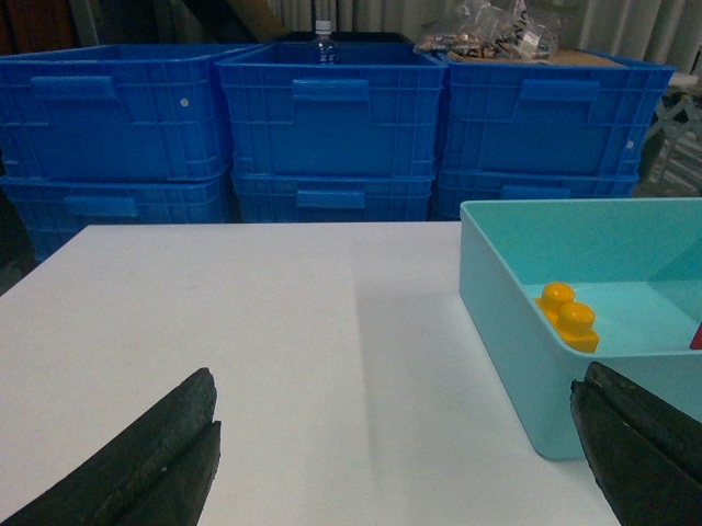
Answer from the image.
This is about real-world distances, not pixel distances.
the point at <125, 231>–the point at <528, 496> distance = 58.2 centimeters
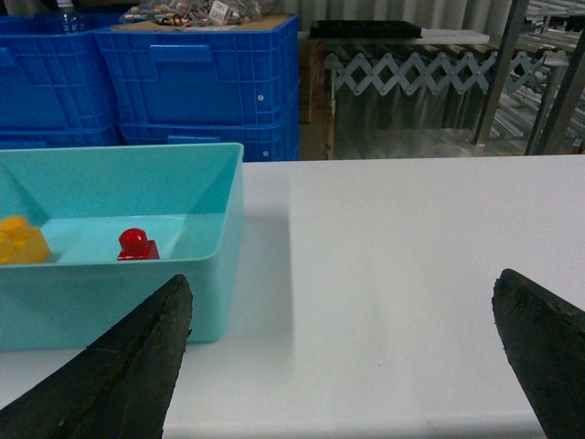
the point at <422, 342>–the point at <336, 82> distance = 135.3 centimeters
